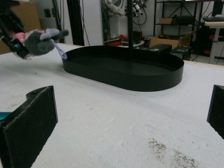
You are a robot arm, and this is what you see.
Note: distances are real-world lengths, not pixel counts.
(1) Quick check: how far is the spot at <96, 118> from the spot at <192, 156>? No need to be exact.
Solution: 117 millimetres.
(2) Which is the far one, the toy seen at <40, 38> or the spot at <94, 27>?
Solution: The spot at <94, 27>.
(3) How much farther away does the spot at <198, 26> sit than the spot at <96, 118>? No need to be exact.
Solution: 2163 millimetres.
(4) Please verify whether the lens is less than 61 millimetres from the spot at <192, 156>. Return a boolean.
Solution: False
